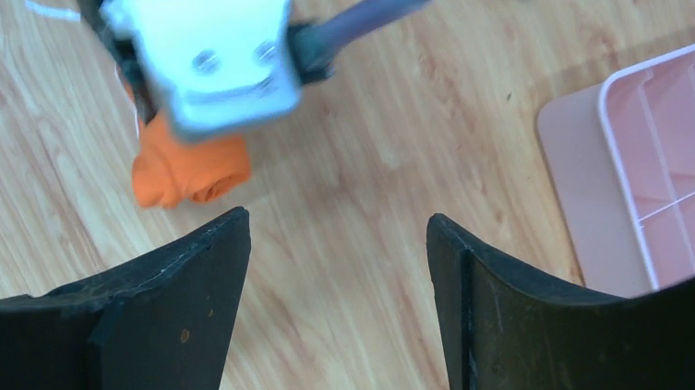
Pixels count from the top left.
1. If a crop mistakenly cut the orange fabric at (x=182, y=172) out of the photo, which half was kept, left or right?
(A) right
(B) left
A
2. Does the orange fabric at (x=182, y=172) lie within pixel columns 0 to width / 2?
(A) yes
(B) no
A
3. After mirroring the image left-to-right, is the pink tray at (x=643, y=136) on the right or left side?
(A) left
(B) right
A
